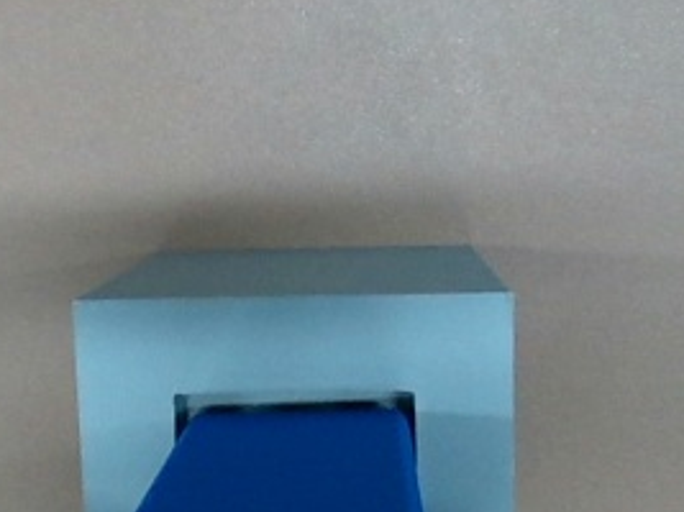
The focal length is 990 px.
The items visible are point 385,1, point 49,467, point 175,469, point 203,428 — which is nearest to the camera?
point 175,469

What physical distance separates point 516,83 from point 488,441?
0.364 ft

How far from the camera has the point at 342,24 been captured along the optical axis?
271mm

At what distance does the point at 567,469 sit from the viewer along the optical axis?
287 mm

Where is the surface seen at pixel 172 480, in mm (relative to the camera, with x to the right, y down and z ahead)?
(-29, 38, 168)

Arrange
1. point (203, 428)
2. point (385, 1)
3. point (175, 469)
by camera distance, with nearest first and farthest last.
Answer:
point (175, 469) < point (203, 428) < point (385, 1)

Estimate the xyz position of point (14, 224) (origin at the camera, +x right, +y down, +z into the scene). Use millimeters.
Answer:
(-93, -9, 280)

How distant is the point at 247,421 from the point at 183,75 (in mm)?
114

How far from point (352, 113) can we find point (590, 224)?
0.242ft

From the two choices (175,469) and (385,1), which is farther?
(385,1)

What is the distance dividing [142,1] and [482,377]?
14.4 cm

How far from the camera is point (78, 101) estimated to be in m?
0.28

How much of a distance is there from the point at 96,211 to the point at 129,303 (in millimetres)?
83

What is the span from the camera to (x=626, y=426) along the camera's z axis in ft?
0.94

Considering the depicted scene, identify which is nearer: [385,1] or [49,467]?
[385,1]

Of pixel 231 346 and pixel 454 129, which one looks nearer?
pixel 231 346

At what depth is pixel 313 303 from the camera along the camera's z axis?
20.3 cm

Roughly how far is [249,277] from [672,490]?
0.15 meters

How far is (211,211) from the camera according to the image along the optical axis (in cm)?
27.9

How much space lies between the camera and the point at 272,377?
20.5cm

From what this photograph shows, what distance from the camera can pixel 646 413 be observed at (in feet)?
0.93

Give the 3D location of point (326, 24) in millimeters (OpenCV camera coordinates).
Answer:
(-4, -64, 271)

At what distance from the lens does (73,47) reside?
27.3cm
